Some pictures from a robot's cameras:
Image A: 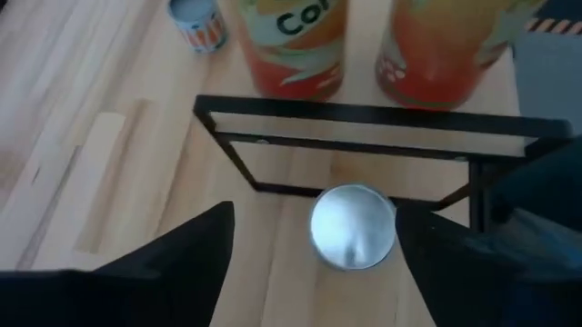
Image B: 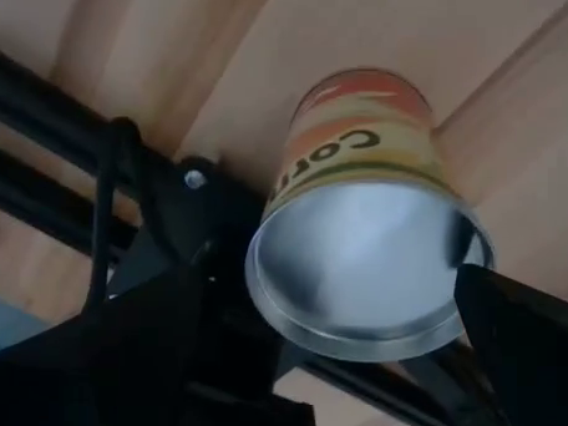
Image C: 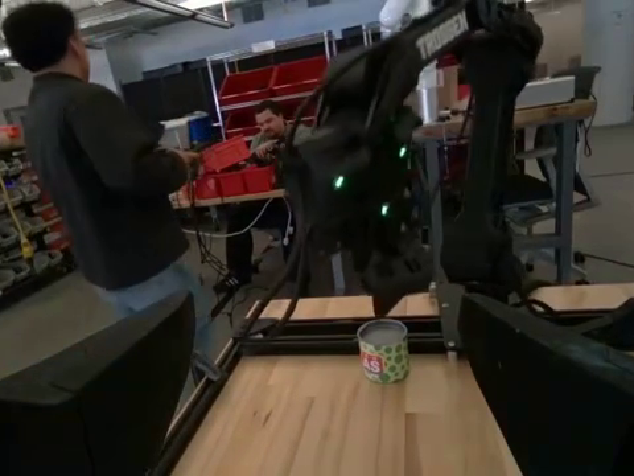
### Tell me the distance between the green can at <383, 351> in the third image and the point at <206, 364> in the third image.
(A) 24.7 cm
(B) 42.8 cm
A

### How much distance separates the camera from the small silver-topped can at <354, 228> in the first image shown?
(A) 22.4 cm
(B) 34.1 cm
A

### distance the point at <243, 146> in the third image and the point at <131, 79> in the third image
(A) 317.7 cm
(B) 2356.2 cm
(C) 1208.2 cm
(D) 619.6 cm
A

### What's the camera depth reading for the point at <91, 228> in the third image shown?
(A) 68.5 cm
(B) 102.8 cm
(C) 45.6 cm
B

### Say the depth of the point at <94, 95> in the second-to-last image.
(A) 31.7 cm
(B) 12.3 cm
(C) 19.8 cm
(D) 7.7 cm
C

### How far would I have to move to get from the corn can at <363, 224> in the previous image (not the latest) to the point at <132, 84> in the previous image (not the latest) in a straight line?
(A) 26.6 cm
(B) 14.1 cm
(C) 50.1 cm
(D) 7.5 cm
B

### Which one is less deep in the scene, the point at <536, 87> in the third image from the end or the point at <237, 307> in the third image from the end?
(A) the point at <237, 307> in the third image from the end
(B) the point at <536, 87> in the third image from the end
A

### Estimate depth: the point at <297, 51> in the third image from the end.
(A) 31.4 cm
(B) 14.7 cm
B

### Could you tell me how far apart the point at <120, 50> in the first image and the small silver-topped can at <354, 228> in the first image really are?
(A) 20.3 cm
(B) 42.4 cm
B

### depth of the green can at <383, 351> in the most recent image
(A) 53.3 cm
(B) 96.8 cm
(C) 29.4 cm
A

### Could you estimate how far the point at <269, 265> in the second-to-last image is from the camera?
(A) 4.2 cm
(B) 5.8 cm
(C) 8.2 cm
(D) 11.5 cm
D

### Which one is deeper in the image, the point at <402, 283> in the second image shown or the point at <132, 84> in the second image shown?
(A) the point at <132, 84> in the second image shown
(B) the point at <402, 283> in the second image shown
A

